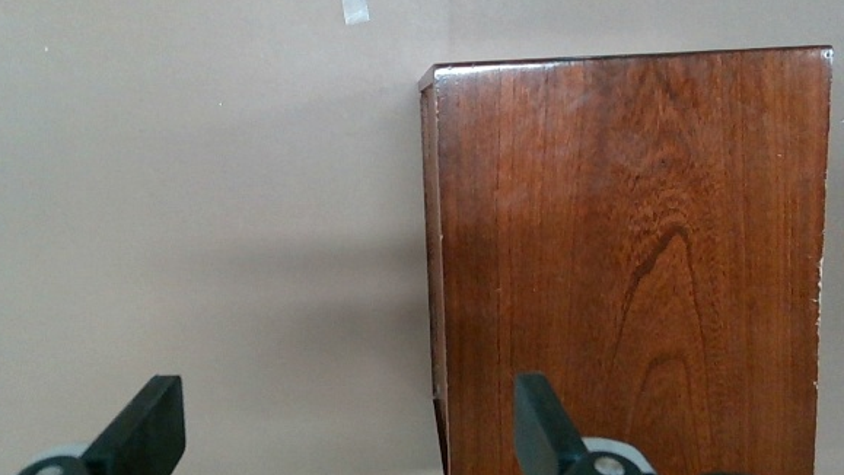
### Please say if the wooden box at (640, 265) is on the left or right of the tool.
right

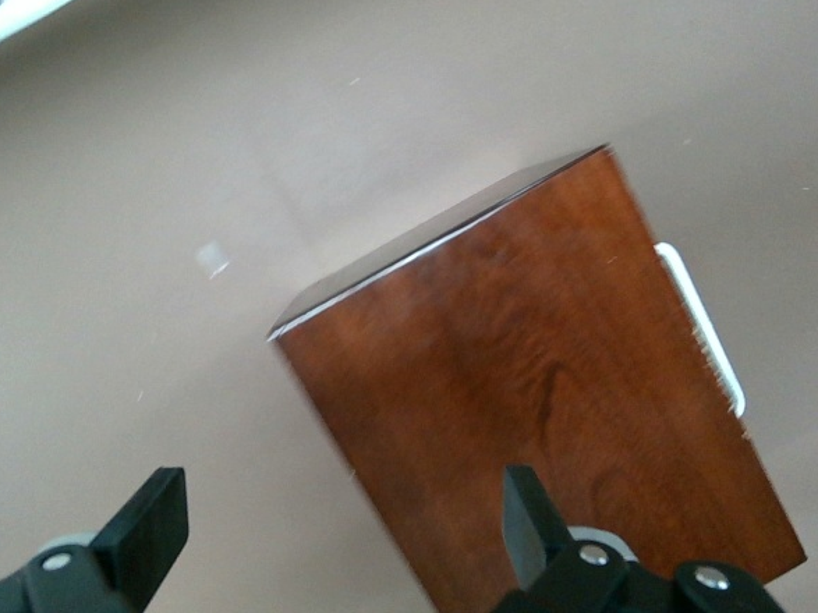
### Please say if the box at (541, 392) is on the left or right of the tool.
right

